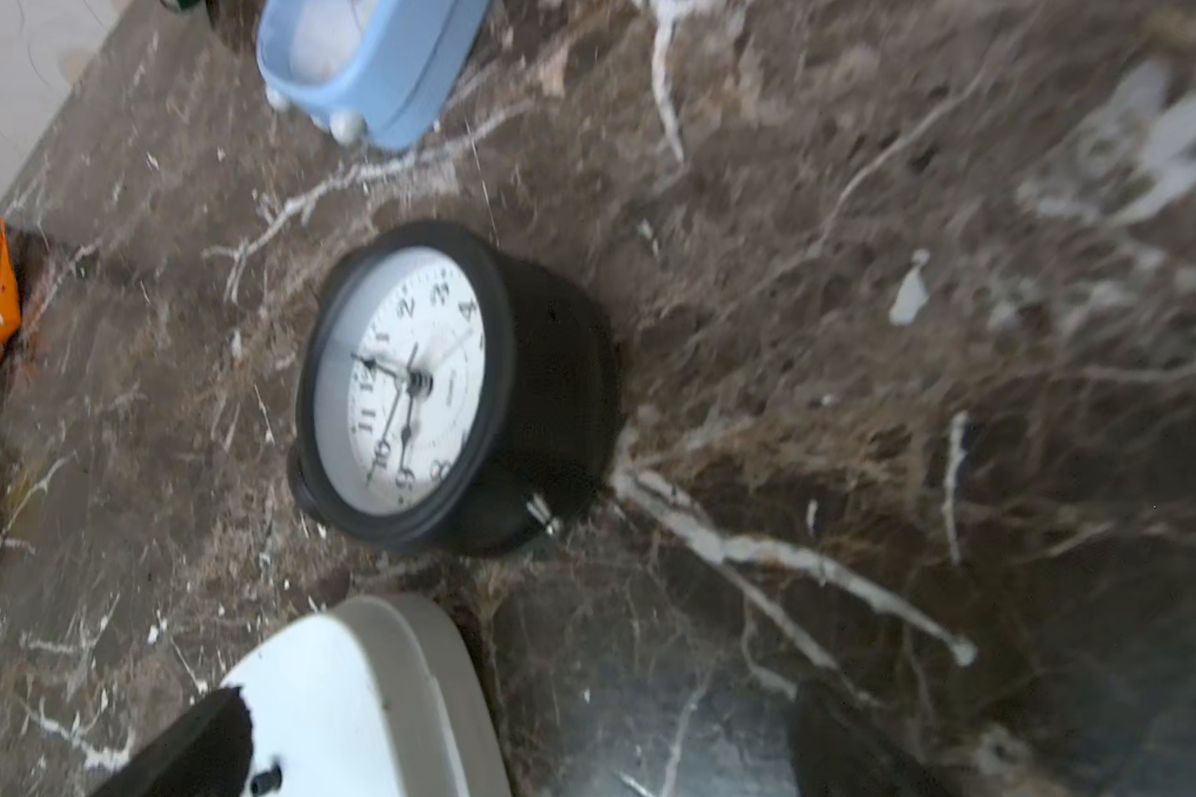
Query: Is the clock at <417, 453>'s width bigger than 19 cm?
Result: no
